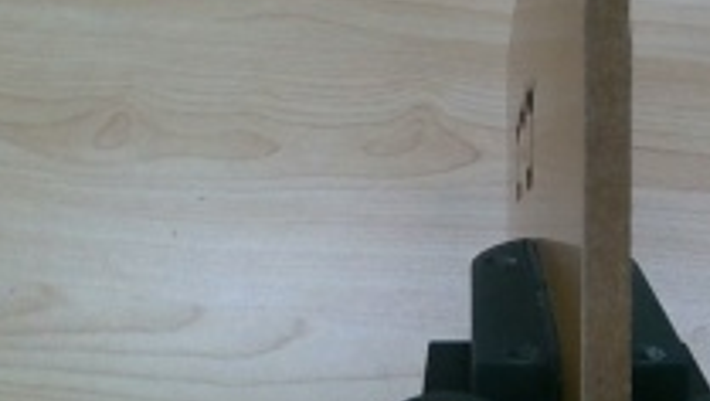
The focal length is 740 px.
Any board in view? Yes
